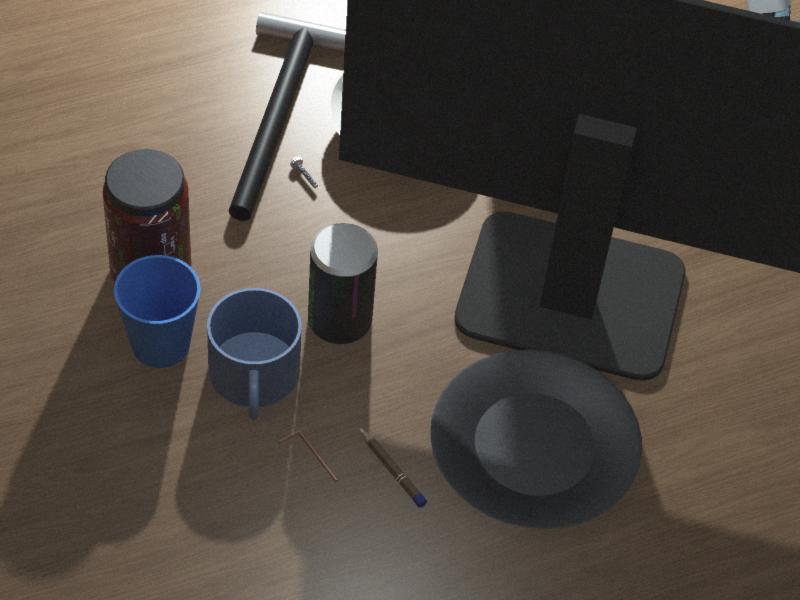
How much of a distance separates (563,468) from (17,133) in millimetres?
707

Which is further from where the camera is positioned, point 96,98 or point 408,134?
point 96,98

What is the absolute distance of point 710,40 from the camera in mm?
1730

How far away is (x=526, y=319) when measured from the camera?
2.033 m

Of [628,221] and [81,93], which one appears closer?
[628,221]

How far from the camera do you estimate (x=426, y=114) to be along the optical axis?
74.86 inches

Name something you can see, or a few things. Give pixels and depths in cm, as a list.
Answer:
- can [342, 283]: 192.6 cm
- jar [145, 209]: 190.9 cm

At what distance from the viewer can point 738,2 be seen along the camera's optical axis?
234.3 centimetres

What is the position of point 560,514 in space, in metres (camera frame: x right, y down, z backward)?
(0.153, 0.205, -1.893)

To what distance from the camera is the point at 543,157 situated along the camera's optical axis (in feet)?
6.249

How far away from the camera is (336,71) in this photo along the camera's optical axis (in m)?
2.238

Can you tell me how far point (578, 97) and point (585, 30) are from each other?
86 mm

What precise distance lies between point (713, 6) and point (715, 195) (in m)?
0.239

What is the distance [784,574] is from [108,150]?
2.772ft

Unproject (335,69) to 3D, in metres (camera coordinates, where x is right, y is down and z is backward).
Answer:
(-0.073, -0.261, -2.240)

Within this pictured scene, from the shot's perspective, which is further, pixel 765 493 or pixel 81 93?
pixel 81 93

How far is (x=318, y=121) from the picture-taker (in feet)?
7.190

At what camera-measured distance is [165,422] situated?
1944 mm
